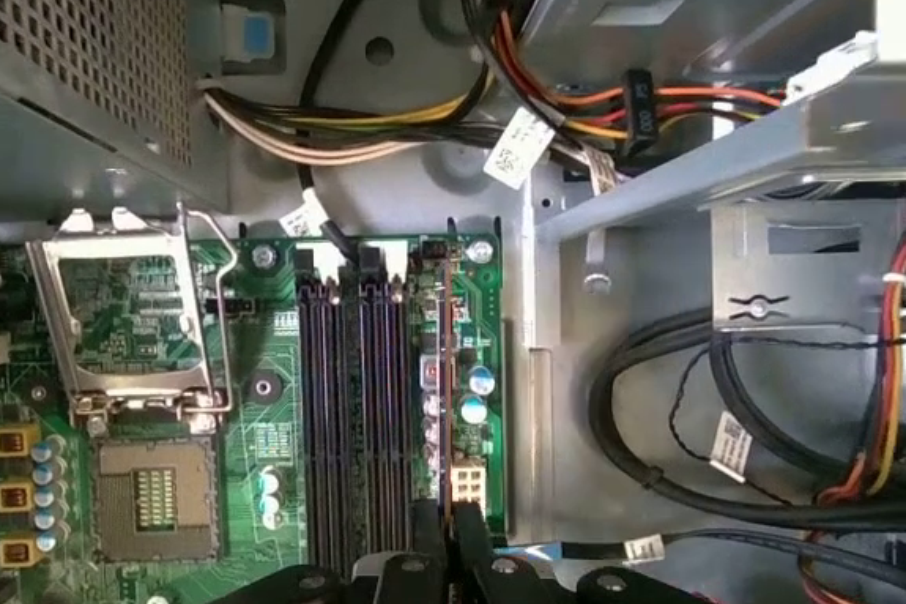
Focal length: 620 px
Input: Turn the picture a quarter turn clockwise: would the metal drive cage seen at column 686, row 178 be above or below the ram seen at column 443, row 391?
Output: Below.
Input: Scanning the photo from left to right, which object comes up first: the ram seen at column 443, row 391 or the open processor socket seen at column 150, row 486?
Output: The open processor socket.
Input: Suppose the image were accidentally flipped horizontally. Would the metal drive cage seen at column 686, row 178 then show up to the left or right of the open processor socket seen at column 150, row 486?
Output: Left.
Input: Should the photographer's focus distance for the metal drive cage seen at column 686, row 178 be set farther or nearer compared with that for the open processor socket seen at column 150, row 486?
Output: Nearer.
